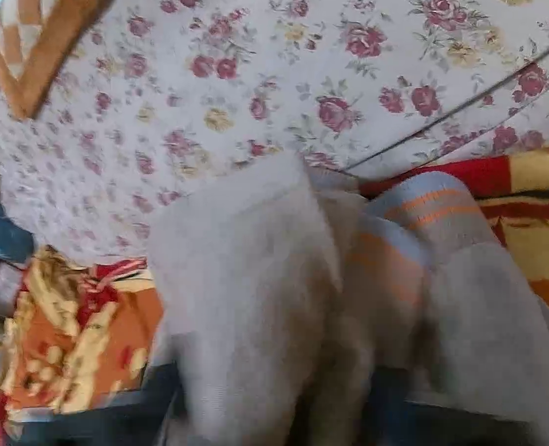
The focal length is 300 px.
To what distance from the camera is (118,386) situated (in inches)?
11.37

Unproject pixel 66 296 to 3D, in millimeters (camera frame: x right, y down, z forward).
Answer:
(-448, 143, 523)

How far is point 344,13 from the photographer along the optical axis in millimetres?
171

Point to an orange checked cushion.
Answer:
[49,7]

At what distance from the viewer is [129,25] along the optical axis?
244mm

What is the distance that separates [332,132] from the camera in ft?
0.703

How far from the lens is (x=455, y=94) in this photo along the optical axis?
160mm

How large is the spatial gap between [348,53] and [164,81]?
0.180m

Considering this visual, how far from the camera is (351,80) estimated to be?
7.47 inches

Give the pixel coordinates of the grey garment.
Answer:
(266, 297)

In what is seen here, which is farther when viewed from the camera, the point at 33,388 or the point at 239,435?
the point at 33,388

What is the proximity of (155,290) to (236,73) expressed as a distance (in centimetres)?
27.5

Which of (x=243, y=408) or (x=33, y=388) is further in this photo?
(x=33, y=388)

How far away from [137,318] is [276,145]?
0.916ft

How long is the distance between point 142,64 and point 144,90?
3.0 centimetres

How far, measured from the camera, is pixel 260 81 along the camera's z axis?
220mm

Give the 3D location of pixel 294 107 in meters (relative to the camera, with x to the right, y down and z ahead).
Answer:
(0.015, -0.088, 0.217)

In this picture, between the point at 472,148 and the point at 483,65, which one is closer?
the point at 483,65

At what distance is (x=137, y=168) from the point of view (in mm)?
325
